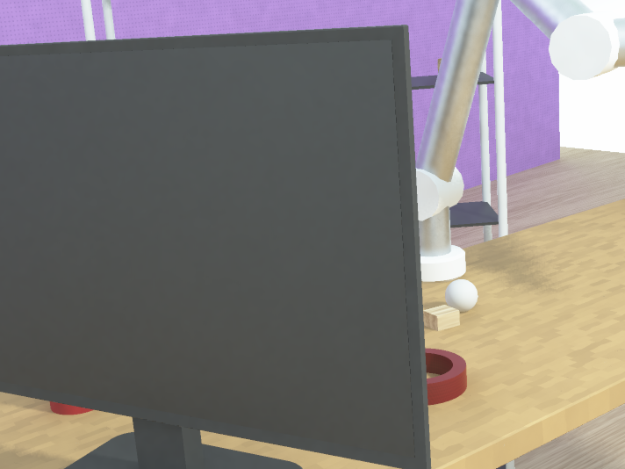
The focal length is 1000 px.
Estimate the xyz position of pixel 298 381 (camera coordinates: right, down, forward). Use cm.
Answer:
(-1.1, 11.4, 77.4)

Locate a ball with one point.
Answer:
[461,295]

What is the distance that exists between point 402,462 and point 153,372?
0.23m

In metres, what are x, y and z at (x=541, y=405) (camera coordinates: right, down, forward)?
(0.232, 0.174, 1.011)

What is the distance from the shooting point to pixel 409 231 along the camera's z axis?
69.3 centimetres

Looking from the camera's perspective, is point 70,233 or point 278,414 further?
point 70,233

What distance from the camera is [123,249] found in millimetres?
832

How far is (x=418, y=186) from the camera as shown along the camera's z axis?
55.62 inches

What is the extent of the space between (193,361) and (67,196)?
0.18 m

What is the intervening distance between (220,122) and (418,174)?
694 mm

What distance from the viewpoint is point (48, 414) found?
42.70 inches

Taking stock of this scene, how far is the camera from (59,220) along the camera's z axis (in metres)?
0.86

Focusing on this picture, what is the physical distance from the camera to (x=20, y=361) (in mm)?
932

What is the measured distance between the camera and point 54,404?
108.4 cm

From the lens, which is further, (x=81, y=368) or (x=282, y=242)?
(x=81, y=368)

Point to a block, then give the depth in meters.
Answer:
[441,317], 1.243 meters

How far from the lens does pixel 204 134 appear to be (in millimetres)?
760

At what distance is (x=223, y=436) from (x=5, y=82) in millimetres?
402
